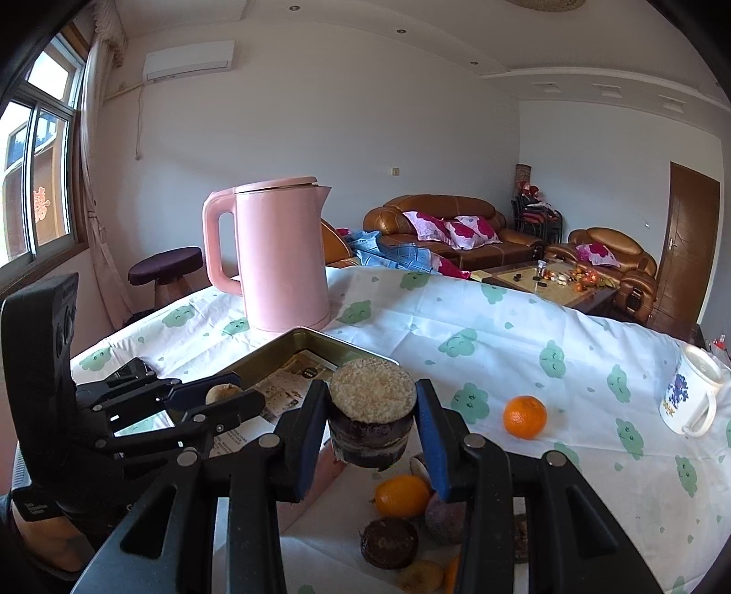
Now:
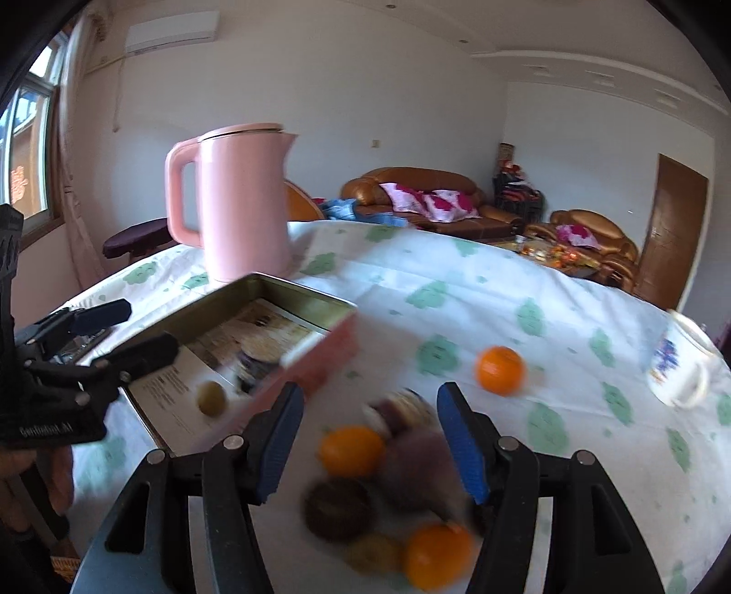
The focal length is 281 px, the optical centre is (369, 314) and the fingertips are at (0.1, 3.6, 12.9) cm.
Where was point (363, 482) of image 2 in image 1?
[412, 521]
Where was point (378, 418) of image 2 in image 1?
[422, 468]
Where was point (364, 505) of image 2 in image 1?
[413, 538]
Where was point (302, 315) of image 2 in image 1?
[345, 366]
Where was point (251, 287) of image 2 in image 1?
[297, 340]
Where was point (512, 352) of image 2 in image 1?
[536, 399]
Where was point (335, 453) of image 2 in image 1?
[386, 497]
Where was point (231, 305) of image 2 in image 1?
[279, 357]
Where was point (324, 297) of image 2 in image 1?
[367, 354]
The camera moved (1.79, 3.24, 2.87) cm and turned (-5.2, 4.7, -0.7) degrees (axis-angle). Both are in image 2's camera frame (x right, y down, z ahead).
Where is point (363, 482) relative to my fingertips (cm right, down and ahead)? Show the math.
Same point in image 1: (412, 521)
Lens distortion: too large to triangulate
Estimated depth ≈ 14.4 cm
Right of the camera ≈ -0.3 cm
Down from the camera ≈ 9.8 cm
From the fingertips = (right, down, depth) - fingertips = (-0.3, 9.8, 14.4) - (0.1, 3.6, 12.9) = (-0.4, 6.2, 1.5) cm
Would closing now pinch that exact spot? no
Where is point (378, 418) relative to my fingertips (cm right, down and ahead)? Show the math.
Same point in image 1: (422, 468)
Lens distortion: too large to triangulate
Estimated depth ≈ 17.0 cm
Right of the camera ≈ 0.6 cm
Down from the camera ≈ 6.6 cm
From the fingertips = (right, down, depth) - fingertips = (0.6, 6.6, 17.0) - (0.1, 3.6, 12.9) = (0.5, 3.0, 4.1) cm
Would closing now pinch that exact spot? no
